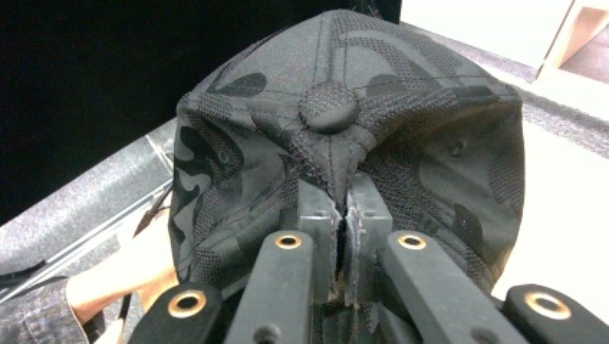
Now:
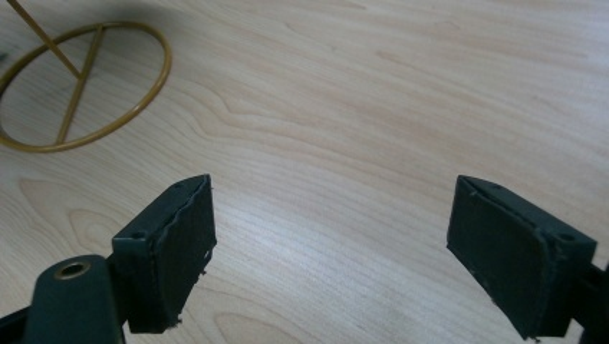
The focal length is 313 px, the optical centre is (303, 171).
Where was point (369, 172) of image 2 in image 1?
out of view
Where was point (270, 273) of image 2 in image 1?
out of view
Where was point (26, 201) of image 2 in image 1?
out of view
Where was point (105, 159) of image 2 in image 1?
out of view
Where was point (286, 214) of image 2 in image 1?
out of view
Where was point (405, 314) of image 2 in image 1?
out of view
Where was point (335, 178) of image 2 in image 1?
out of view
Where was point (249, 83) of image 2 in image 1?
out of view
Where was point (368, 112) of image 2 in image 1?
out of view
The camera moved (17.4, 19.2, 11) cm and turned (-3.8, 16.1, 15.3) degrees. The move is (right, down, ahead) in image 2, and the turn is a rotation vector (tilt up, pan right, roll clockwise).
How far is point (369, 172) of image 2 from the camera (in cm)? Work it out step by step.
Match in image 1: out of view, so can't triangulate
Estimated depth ~ 20.8 cm
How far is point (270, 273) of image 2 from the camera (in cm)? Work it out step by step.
Match in image 1: out of view, so can't triangulate
Estimated depth ~ 18.1 cm
